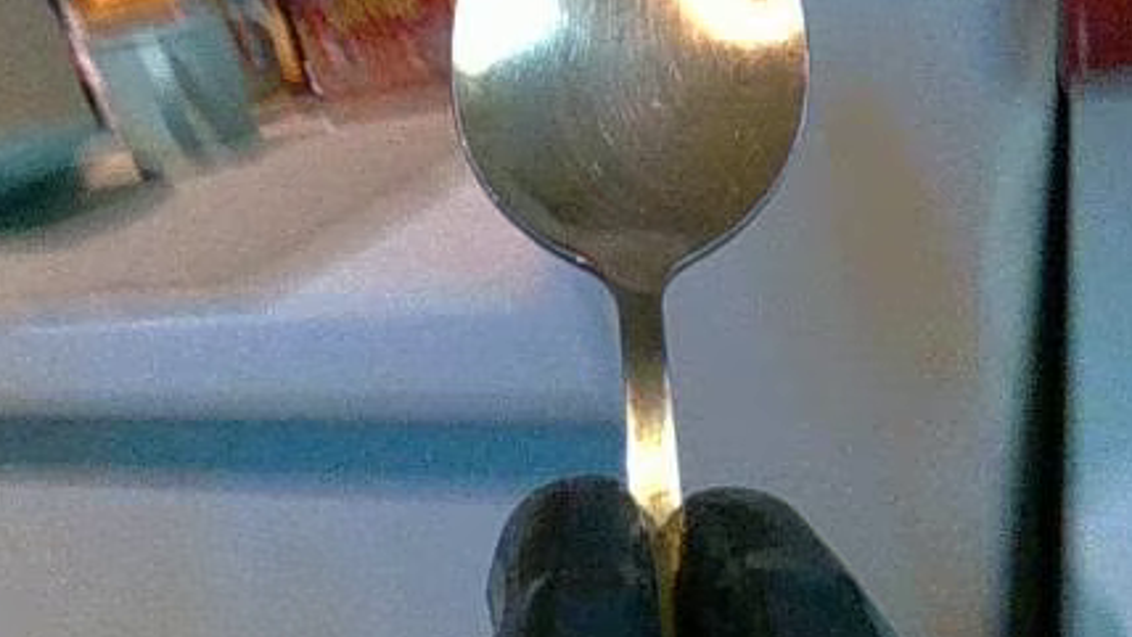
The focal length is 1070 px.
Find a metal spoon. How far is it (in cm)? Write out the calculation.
Pixel: (628, 40)
Edge pixels: (477, 178), (781, 178)
Span in pixels = 781 − 477 = 304 px
Actual span ≈ 3.4 cm
Distance from the camera = focal length × actual span / span in pixels = 1070 × 3.4 / 304 = 12.0 cm
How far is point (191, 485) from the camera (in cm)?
35.9
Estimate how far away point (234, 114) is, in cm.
59.1
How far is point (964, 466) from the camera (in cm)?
22.9
